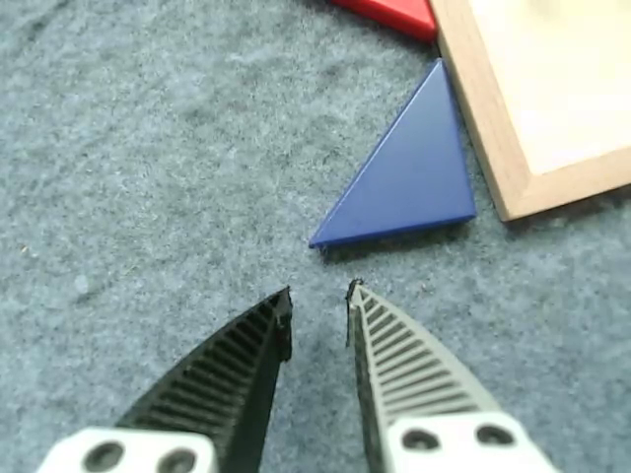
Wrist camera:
How far is it from the tray at (490,118) over to the blue triangle at (404,173), in cm? A rough figure will do. Don't use digits.
Three centimetres
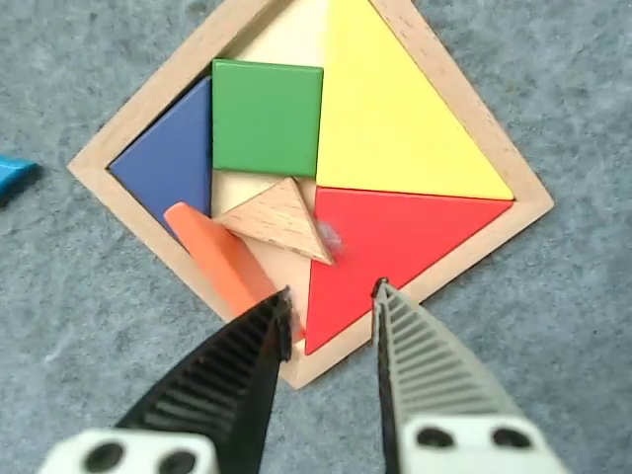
How far is it from the square wooden tray at (474,122) over to the spot at pixel (97,48), in cm? A rough figure will do. Don't use digits.
Thirteen centimetres
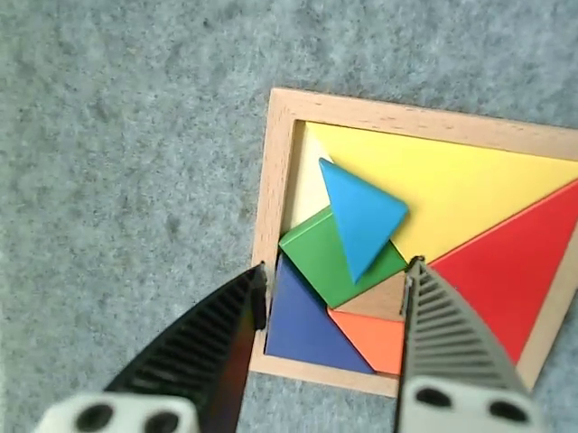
How far is it from the orange triangle at (379,339) over to the green square at (317,258), in cm? A rough figure will do. Don't use digits.
Four centimetres
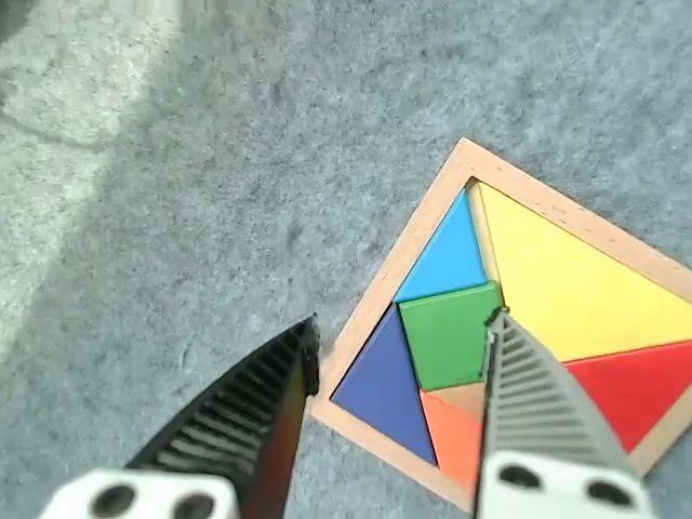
How far is it from the spot at pixel (357,492) over to the green square at (449,335), in cm? A rough figure will do. Don't use digits.
Nine centimetres
